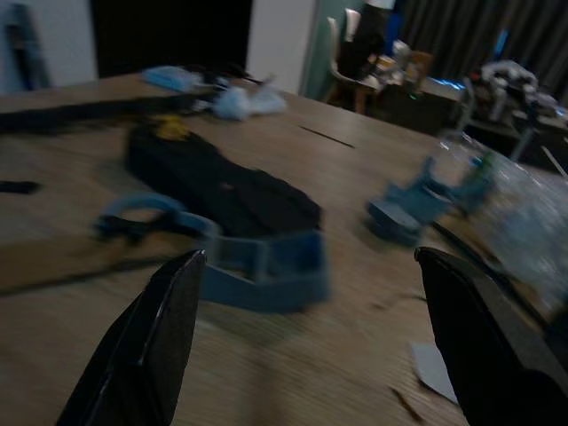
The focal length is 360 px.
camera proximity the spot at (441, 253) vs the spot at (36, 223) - the spot at (441, 253)
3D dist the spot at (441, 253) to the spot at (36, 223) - 277 mm
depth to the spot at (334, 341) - 217 mm
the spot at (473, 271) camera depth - 86 mm
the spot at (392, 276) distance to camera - 280 mm
